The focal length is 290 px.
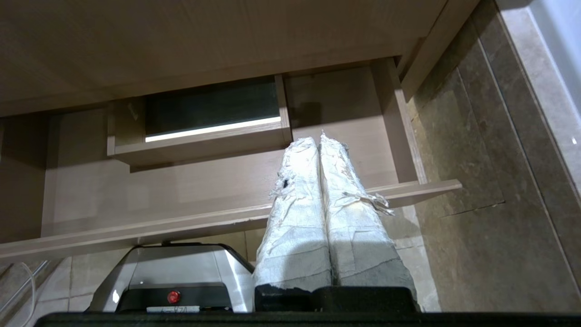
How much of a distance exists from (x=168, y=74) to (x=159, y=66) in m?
0.030

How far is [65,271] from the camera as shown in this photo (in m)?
0.939

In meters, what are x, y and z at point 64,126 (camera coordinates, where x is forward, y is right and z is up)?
(0.821, -0.647, 0.109)

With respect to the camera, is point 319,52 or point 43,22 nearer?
point 43,22

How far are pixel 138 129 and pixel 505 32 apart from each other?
840 millimetres

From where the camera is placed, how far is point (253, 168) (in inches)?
30.14

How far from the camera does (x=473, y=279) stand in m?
0.698

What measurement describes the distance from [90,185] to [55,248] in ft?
0.752

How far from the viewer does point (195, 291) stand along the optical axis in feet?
2.299

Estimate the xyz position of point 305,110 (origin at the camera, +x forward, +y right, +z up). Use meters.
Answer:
(0.801, 0.042, 0.151)

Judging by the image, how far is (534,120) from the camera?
454mm

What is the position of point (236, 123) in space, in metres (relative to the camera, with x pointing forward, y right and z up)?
(0.831, -0.156, 0.117)

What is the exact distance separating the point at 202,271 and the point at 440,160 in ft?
2.196

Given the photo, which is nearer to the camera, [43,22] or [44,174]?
[43,22]

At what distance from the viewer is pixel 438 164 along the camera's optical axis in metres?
0.768

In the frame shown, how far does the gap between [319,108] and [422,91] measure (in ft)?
0.936

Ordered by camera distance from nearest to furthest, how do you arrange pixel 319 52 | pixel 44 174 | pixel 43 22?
1. pixel 43 22
2. pixel 319 52
3. pixel 44 174

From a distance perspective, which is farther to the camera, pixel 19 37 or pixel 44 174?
pixel 44 174

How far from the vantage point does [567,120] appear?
1.402ft

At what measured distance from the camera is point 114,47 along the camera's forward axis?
0.465 meters

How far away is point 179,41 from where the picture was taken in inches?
18.67

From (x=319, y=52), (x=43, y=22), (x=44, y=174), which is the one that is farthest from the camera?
(x=44, y=174)

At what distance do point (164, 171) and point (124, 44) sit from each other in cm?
38.3
